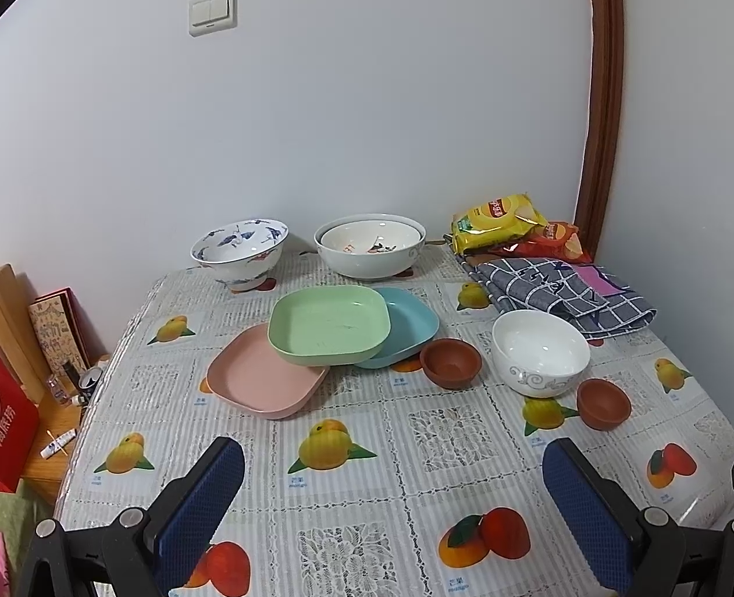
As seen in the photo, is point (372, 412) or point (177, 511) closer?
point (177, 511)

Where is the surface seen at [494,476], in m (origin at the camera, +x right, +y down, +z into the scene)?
(0.121, 0.169, 0.297)

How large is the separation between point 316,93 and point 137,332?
527 mm

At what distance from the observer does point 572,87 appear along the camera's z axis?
60.9 cm

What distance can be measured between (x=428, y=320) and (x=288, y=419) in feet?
0.740

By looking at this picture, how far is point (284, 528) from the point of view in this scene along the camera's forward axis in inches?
10.38

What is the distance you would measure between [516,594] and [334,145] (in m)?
0.722

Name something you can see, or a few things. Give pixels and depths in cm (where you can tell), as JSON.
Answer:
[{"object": "small brown bowl", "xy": [451, 362], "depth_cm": 42.6}, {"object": "large white bowl", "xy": [370, 244]}, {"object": "blue-patterned bowl", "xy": [239, 250]}, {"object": "checked cloth", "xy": [563, 295]}, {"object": "green plate", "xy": [329, 326], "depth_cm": 45.6}, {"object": "pink plate", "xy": [261, 381], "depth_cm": 41.6}]

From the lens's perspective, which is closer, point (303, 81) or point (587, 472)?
point (587, 472)

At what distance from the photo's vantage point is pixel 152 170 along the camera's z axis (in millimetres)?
603

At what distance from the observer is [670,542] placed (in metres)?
0.043

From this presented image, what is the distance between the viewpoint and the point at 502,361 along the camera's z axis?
365 mm

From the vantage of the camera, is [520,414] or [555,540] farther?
[520,414]

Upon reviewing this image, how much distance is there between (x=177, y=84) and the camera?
0.528 m

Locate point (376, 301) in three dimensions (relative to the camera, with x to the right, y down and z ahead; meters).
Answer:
(0.012, 0.004, 0.458)

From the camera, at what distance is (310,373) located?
0.414 metres

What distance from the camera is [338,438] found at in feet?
1.145

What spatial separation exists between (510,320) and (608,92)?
2.085 feet
